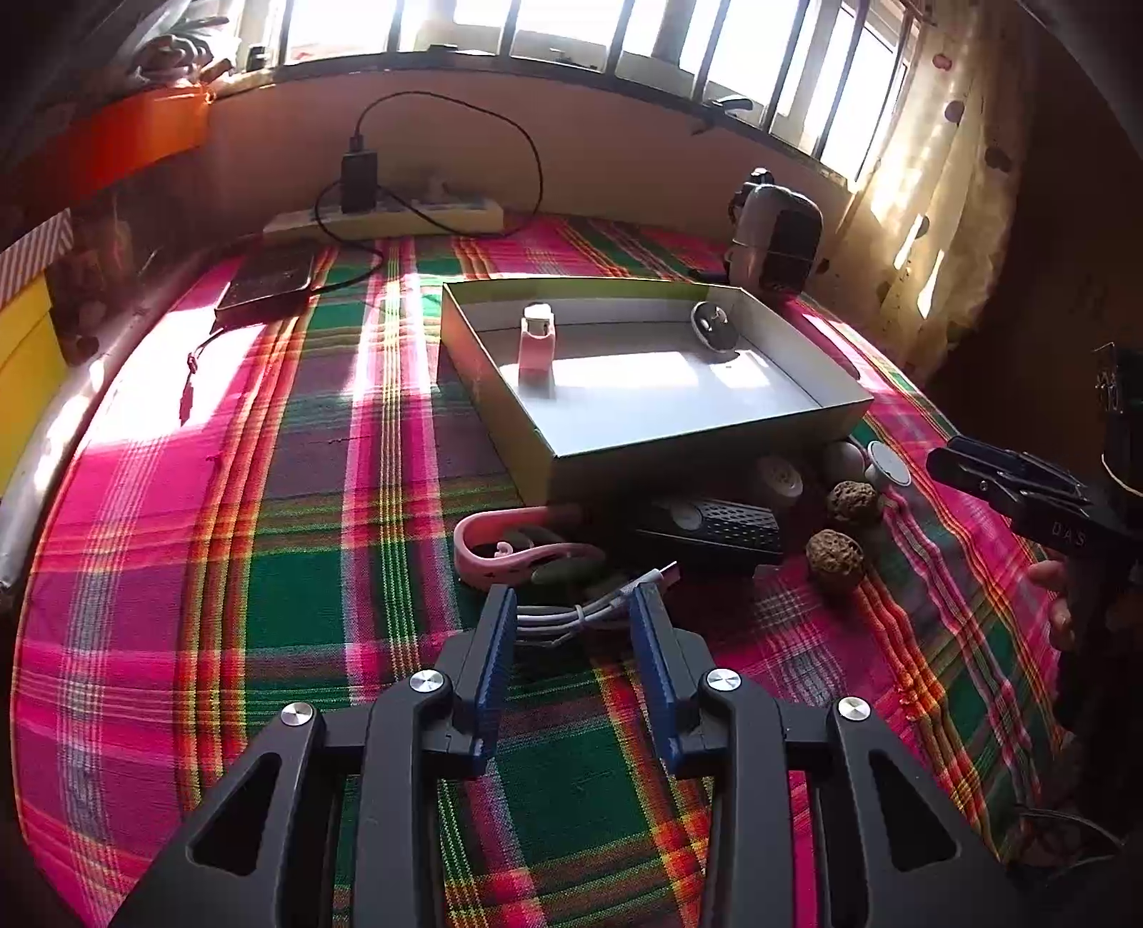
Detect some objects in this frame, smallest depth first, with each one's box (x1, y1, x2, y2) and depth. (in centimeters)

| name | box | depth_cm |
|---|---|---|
| round metallic object | [280, 702, 315, 727] | 6.2 |
| round metallic object | [837, 696, 872, 722] | 6.3 |
| round metallic object | [409, 669, 444, 693] | 7.6 |
| round metallic object | [706, 668, 742, 692] | 7.6 |
| white usb cable | [516, 562, 680, 648] | 13.0 |
| pink strap | [454, 505, 604, 590] | 13.8 |
| brown walnut | [806, 529, 864, 593] | 15.7 |
| brown walnut | [826, 480, 880, 528] | 18.1 |
| white round lid | [756, 456, 803, 502] | 18.7 |
| round metallic object | [865, 441, 912, 492] | 19.5 |
| white round lid | [867, 441, 912, 487] | 20.1 |
| pink lighter | [518, 303, 555, 374] | 23.3 |
| open cardboard box | [441, 278, 872, 505] | 23.4 |
| black computer mouse | [690, 301, 739, 353] | 29.0 |
| black power adapter | [339, 133, 378, 214] | 33.0 |
| white power strip | [263, 198, 504, 243] | 38.5 |

